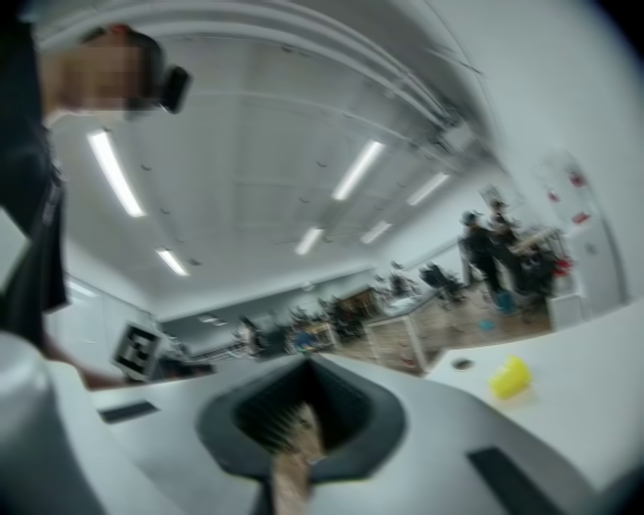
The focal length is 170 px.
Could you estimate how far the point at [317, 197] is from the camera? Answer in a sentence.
The point at [317, 197] is at a depth of 3.9 m.
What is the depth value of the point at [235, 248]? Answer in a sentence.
The depth of the point at [235, 248] is 4.4 m.
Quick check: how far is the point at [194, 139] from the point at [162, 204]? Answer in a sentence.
The point at [194, 139] and the point at [162, 204] sit about 1.4 m from each other.
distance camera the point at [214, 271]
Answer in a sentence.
The camera is separated from the point at [214, 271] by 4.1 m.
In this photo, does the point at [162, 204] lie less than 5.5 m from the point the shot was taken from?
Yes
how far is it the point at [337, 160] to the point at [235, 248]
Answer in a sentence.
The point at [337, 160] and the point at [235, 248] sit about 3.4 m from each other.
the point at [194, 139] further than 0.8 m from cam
Yes
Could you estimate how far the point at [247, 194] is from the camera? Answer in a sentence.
In this image, the depth of the point at [247, 194] is roughly 3.1 m.
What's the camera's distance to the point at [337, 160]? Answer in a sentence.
The scene depth at the point at [337, 160] is 3.1 m.
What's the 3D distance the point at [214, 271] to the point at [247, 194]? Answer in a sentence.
In the real scene, the point at [214, 271] and the point at [247, 194] are separated by 2.4 m, point to point.
